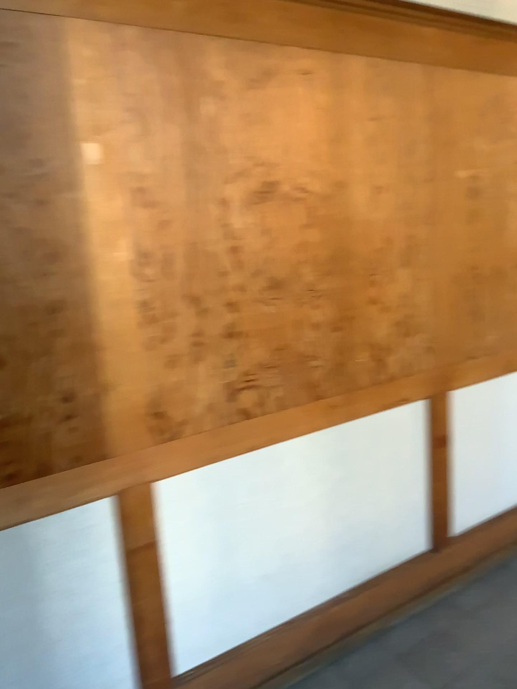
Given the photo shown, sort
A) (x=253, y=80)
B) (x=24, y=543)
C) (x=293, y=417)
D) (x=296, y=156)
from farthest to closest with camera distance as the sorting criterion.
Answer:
(x=293, y=417) > (x=296, y=156) > (x=253, y=80) > (x=24, y=543)

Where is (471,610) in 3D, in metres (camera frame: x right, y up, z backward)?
(0.85, -1.09, -2.29)

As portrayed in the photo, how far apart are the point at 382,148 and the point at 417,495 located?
135 centimetres

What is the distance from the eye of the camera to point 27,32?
1.32m

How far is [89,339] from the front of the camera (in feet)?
4.87

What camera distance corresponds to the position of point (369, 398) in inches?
81.7

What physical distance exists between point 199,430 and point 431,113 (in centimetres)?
140

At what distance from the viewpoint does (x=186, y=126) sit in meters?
1.56

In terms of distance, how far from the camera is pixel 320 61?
1783mm

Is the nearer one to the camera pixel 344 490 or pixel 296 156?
pixel 296 156

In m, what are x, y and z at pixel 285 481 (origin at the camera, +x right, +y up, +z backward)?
(0.10, -0.49, -1.94)

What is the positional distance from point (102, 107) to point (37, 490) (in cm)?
98

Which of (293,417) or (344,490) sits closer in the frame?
(293,417)

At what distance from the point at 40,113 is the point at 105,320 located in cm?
52

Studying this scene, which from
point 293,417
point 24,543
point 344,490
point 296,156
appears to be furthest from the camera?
point 344,490

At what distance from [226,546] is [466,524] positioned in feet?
4.08

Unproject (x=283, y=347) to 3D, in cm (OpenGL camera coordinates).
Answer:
(8, -3, -183)

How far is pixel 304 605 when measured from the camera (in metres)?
2.06

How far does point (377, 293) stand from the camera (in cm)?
203

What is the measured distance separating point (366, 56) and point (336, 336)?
922 mm

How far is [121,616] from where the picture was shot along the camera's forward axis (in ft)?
5.42

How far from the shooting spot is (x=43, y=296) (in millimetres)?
1404

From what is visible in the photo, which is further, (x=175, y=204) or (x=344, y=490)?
(x=344, y=490)
